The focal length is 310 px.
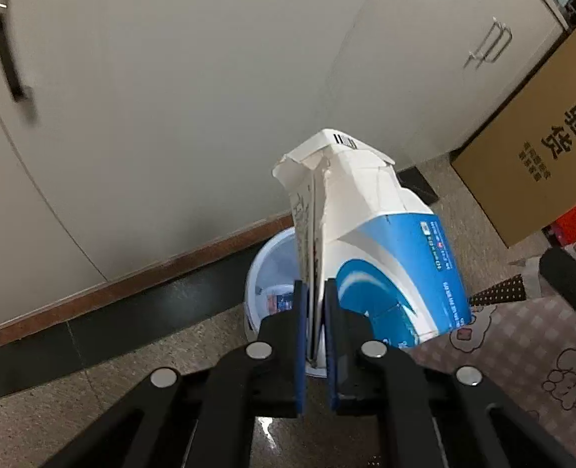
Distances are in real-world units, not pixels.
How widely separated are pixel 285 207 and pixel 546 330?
583 mm

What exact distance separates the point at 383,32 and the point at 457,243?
84.2 cm

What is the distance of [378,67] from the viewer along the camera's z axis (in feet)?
1.25

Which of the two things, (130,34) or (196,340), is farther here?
(196,340)

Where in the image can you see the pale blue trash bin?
(267, 272)

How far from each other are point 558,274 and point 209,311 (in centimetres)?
65.8

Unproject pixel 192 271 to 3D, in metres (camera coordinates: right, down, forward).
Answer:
(-0.223, 0.090, 0.693)

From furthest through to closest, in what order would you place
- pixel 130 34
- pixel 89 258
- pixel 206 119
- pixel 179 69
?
1. pixel 89 258
2. pixel 206 119
3. pixel 179 69
4. pixel 130 34

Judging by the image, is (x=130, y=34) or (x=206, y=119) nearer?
(x=130, y=34)

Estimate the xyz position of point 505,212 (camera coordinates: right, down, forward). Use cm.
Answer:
(84.2, -7.1, 97.5)

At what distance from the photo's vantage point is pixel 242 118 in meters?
0.35

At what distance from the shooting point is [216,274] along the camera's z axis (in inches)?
27.84

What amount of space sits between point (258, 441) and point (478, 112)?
1.12m

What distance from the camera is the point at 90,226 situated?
37.1 cm

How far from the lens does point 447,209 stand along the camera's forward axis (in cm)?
100.0

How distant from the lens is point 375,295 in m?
0.12

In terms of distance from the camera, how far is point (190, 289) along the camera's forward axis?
674 mm

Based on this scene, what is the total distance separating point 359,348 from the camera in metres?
0.08
